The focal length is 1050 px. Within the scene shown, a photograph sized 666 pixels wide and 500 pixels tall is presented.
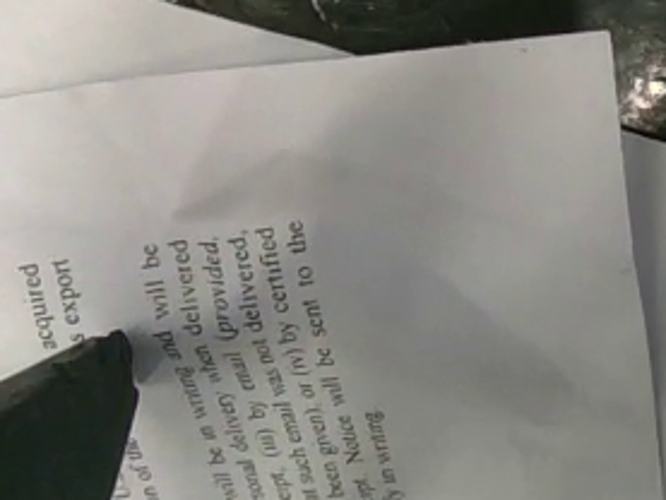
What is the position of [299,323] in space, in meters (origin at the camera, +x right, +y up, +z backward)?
(-0.004, -0.011, -0.156)

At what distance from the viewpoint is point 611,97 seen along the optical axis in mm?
138

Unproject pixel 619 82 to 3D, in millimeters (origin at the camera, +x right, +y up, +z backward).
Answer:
(39, 23, -137)

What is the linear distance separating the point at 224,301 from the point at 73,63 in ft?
0.129

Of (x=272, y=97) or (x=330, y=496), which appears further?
(x=330, y=496)

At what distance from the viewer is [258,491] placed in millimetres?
170

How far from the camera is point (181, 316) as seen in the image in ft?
0.518

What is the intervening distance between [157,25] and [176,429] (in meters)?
0.063

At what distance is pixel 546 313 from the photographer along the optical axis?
0.152 metres

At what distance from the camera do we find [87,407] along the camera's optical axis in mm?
136

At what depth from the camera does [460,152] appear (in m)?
0.143

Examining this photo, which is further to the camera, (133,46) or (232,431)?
(232,431)

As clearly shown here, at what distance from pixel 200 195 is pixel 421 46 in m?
0.038

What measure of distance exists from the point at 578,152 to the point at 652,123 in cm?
1.1

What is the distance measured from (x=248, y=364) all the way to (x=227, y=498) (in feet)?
0.085

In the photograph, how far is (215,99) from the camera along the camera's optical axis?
14.4 cm

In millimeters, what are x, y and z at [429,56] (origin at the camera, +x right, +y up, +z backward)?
(13, 26, -138)

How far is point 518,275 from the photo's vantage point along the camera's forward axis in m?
0.150

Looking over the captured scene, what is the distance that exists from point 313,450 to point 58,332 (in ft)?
0.139

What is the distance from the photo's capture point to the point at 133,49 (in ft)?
0.471
